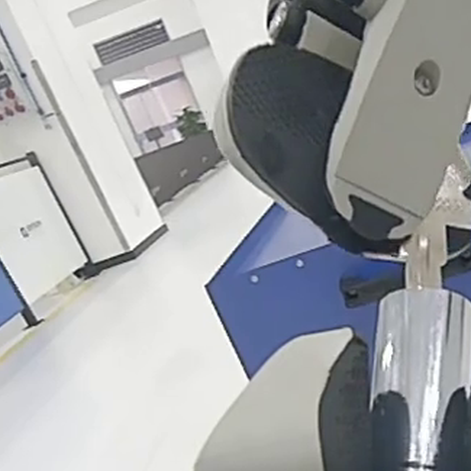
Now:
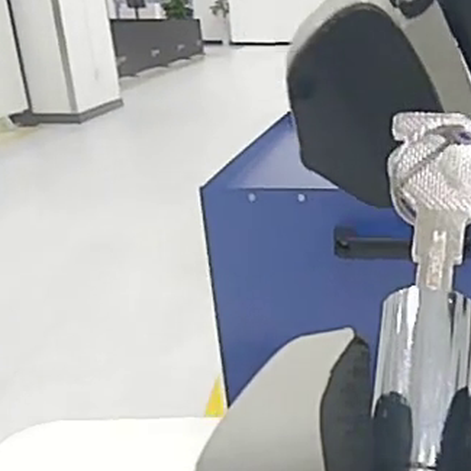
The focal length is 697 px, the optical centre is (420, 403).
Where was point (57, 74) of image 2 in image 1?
[103, 222]
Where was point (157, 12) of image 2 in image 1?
[175, 136]
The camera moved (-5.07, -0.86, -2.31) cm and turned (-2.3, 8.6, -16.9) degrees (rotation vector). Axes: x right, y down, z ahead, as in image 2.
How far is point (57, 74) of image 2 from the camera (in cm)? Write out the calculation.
Same point in image 1: (103, 222)
Lens distortion: too large to triangulate
Estimated depth ≈ 548.6 cm
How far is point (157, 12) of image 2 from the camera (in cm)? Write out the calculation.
Same point in image 1: (175, 136)
Lens distortion: too large to triangulate
Estimated depth ≈ 683.4 cm
